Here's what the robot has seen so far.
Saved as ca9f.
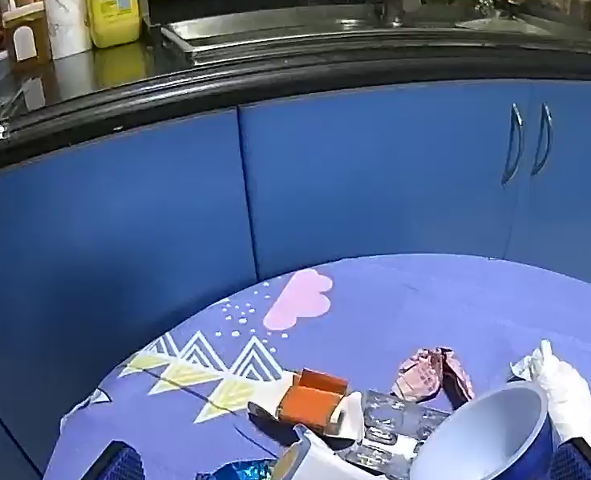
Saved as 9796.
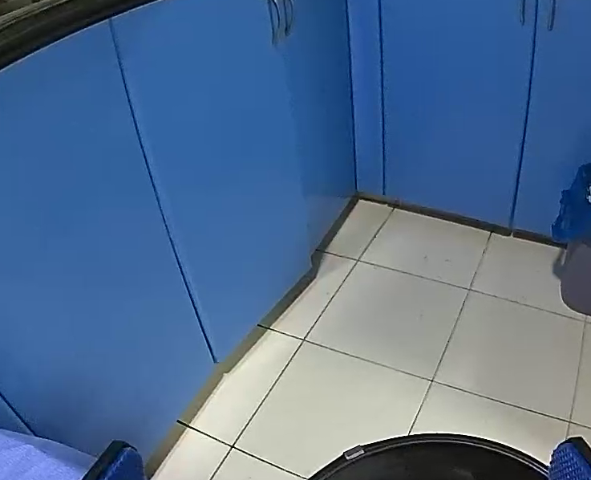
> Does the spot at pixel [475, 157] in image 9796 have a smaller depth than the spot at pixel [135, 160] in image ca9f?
Nope
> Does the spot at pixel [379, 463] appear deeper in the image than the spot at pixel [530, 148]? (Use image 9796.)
Nope
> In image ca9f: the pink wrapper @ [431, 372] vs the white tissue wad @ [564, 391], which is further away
The pink wrapper
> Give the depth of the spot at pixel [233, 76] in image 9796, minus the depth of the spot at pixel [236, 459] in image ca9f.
52.4 cm
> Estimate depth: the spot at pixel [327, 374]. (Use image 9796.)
98.8 cm
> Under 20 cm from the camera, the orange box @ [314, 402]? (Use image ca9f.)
Nope
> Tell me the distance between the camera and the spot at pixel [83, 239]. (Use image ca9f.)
45.9 cm
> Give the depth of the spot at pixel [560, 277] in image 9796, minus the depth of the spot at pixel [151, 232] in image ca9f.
64.5 cm
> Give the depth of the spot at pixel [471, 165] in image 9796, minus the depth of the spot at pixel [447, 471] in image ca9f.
97.9 cm
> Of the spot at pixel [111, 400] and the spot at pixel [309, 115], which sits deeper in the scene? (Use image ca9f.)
The spot at pixel [309, 115]
